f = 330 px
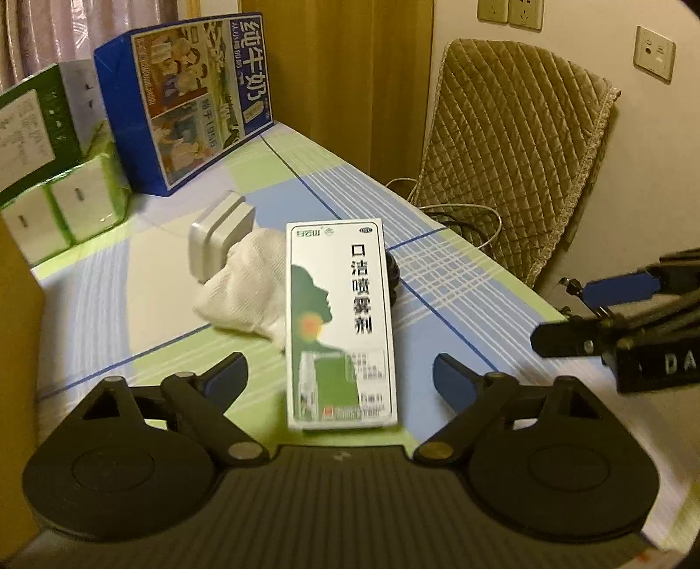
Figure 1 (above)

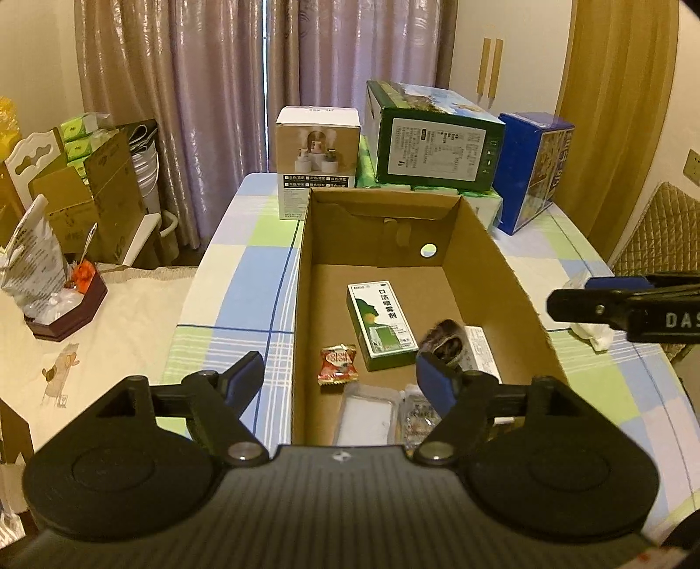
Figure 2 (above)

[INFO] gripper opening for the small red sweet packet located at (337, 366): 3.4 centimeters.
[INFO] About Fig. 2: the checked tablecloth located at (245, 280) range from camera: 45.9 centimeters.
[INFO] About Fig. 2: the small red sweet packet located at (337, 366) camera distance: 33.5 centimeters.
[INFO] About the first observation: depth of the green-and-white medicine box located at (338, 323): 16.7 centimeters.
